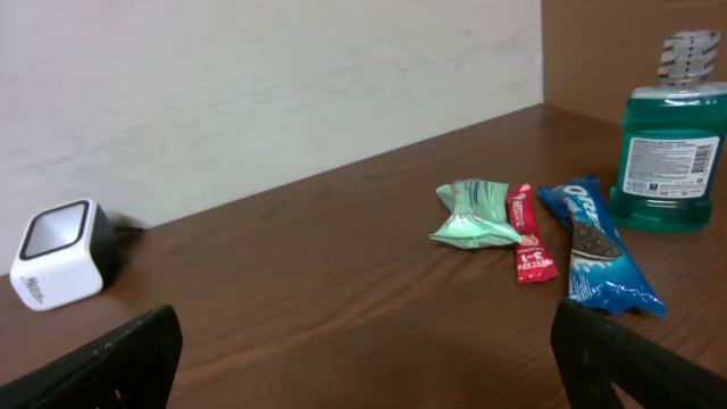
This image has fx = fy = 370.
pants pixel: Not in frame.
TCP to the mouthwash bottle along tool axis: 9.1 in.
